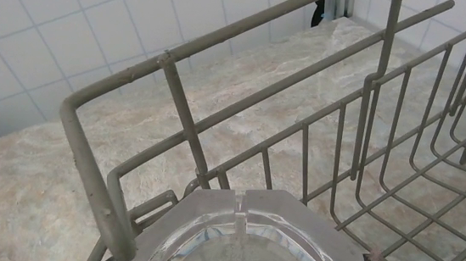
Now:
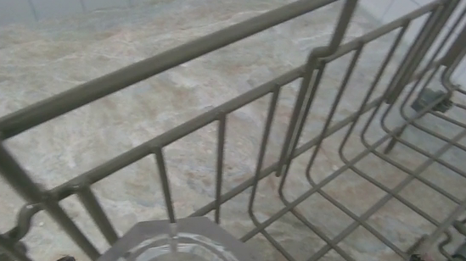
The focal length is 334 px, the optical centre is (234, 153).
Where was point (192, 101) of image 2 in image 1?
[248, 144]
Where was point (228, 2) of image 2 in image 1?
[273, 55]
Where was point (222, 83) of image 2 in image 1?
[273, 126]
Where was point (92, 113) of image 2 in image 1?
[168, 164]
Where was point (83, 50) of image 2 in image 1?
[157, 113]
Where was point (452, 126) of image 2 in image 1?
out of view
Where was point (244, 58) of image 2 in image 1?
[291, 101]
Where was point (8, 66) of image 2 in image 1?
[103, 134]
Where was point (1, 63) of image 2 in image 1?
[98, 132]
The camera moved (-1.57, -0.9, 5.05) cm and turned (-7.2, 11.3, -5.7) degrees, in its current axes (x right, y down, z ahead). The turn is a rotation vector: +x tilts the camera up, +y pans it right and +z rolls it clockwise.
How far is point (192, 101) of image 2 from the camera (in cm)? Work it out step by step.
Match in image 1: (248, 144)
Lens distortion: small
Without the rotation = (248, 144) rotated by (7.2, -11.3, 5.7) degrees = (184, 99)
Disparity in x = 184 - 192 = -8 px, too small to triangulate
Estimated depth: about 35.9 cm
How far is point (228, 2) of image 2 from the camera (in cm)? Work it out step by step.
Match in image 1: (273, 55)
Lens distortion: small
Without the rotation = (273, 55) rotated by (7.2, -11.3, 5.7) degrees = (219, 9)
Disparity in x = 219 - 228 = -9 px, too small to triangulate
Estimated depth: about 48.9 cm
